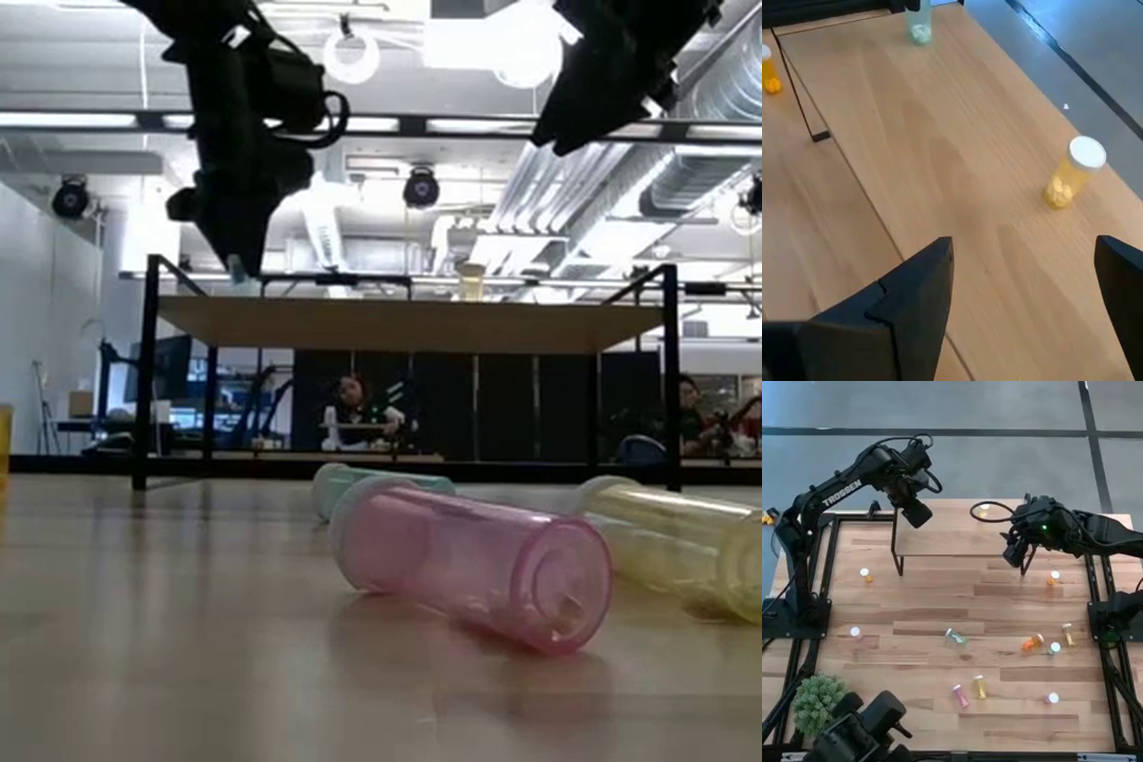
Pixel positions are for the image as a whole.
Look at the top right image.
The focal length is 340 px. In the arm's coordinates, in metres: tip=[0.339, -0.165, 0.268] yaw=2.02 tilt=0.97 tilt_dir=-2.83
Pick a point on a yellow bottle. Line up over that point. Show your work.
Yellow bottle: pixel (1072, 169)
Going straight down, the gripper lands at: (975, 335)
Error right in the picture ≈ 0.058 m
Error up in the picture ≈ 0.100 m
Picture right, in the arm's axes = (cos(yaw), sin(yaw)) = (cos(2.02), sin(2.02)) = (-0.434, 0.901)
Picture up, in the arm's axes = (-sin(yaw), cos(yaw)) = (-0.901, -0.434)
Move = error right * picture right + error up * picture up = 0.058 * (-0.434, 0.901) + 0.100 * (-0.901, -0.434) = (-0.115, 0.009) m
New position = tip + move = (0.339, -0.165) + (-0.115, 0.009) = (0.224, -0.156) m
Distance to move = sqrt((-0.115)^2 + 0.009^2) = 0.115 m
Lined up to begin with (within 0.02 m)? 0.115 >= 0.02, so no
